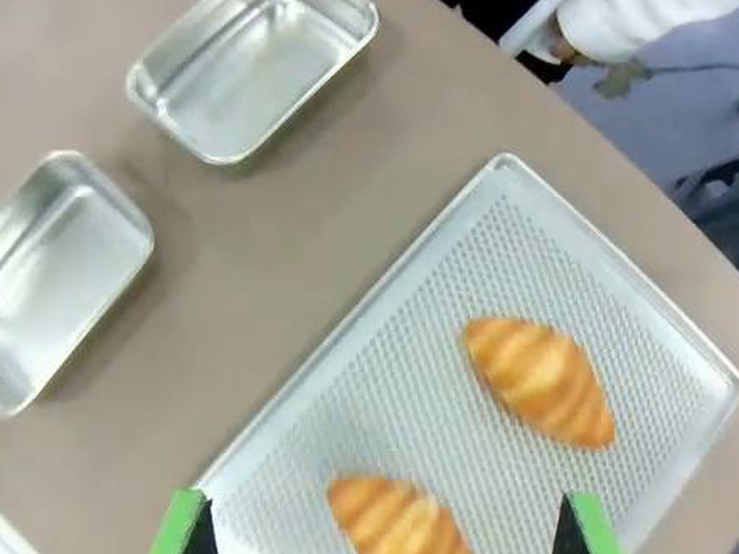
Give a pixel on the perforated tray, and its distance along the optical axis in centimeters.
x=354, y=394, 45.8 cm
